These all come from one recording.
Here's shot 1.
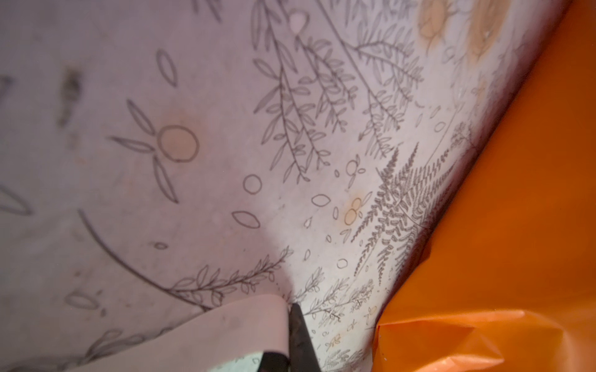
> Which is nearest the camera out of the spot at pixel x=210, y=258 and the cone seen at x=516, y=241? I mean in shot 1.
The spot at pixel x=210, y=258, it seems.
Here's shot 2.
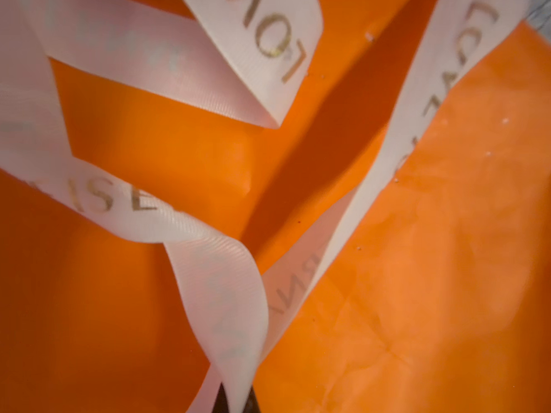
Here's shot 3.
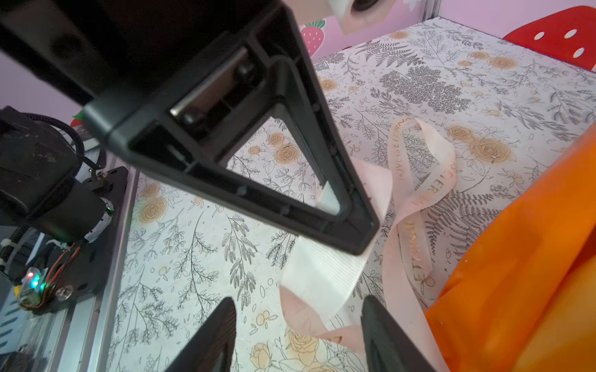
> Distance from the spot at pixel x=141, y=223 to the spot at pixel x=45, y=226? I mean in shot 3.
Just about 8.9 cm.
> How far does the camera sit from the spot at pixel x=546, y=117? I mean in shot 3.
It's 30.6 cm away.
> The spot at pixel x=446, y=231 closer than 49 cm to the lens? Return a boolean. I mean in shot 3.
True
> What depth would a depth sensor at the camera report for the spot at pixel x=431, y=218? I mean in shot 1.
Depth: 16.8 cm.
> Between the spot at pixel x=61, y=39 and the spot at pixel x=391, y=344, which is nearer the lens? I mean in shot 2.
The spot at pixel x=61, y=39 is closer.
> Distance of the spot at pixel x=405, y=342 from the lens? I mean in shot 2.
About 10.9 cm from the camera.
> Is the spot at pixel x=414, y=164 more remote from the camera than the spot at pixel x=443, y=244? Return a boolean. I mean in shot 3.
True
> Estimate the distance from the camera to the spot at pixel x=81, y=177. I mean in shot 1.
Roughly 4.1 cm from the viewpoint.
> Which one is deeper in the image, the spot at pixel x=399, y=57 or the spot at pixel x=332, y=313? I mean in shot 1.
My answer is the spot at pixel x=332, y=313.
